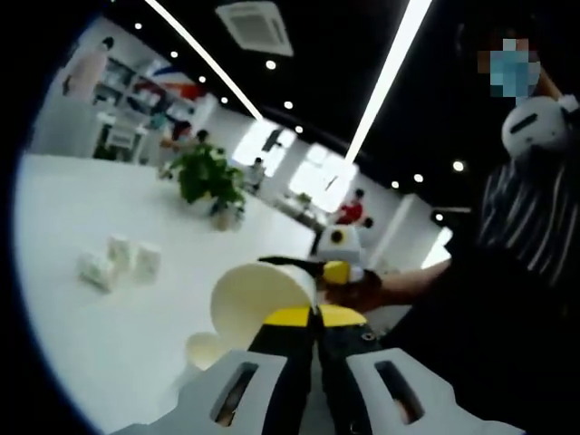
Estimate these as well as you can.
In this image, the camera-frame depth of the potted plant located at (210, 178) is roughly 0.687 m.
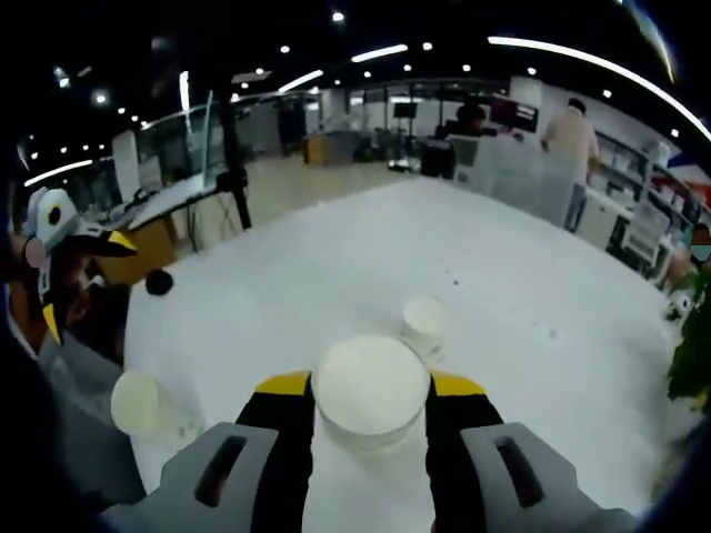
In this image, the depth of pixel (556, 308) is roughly 0.334 m.
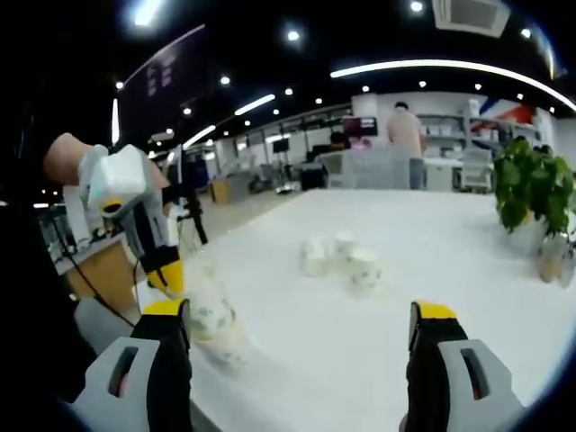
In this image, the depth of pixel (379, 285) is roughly 0.342 m.
